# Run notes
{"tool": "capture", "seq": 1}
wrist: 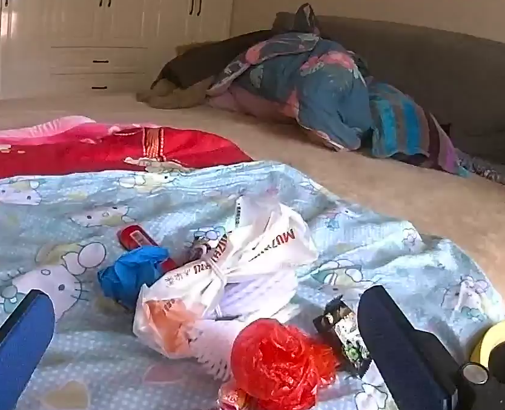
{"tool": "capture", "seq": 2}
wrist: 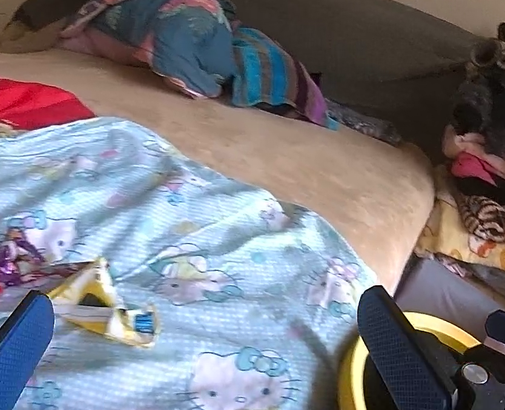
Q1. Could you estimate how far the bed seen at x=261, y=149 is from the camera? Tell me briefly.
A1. About 0.908 metres from the camera.

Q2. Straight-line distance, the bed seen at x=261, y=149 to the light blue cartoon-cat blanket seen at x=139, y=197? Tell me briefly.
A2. Around 0.469 metres, point to point.

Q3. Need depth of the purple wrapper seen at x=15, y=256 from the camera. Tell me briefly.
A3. Close to 0.309 metres.

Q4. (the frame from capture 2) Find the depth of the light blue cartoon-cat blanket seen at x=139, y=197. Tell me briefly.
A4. About 0.492 metres from the camera.

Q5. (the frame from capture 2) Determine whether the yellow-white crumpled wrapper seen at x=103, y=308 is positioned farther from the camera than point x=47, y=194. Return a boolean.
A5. false

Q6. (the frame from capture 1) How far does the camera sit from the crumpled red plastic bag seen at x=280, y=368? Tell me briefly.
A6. Depth: 0.225 metres.

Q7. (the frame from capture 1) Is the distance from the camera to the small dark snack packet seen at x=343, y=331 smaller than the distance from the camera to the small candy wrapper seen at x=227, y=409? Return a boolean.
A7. false

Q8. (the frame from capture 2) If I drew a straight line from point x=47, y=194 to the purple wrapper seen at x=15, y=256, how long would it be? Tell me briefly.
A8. Roughly 0.125 metres.

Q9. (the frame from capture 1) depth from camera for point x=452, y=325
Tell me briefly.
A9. Somewhere near 0.380 metres.

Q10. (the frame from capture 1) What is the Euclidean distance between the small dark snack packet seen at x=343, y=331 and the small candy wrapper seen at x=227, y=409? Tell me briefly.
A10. Around 0.160 metres.

